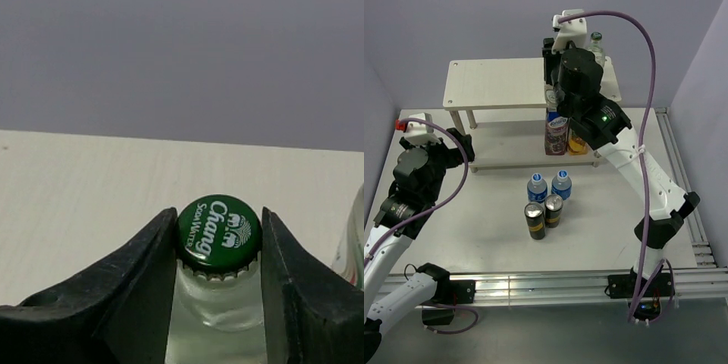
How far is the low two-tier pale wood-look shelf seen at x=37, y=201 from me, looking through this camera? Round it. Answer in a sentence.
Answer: I'd estimate 37 cm.
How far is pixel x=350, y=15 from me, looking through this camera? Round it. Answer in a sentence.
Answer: I'd estimate 42 cm.
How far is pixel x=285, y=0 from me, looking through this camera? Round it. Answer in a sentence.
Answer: I'd estimate 42 cm.
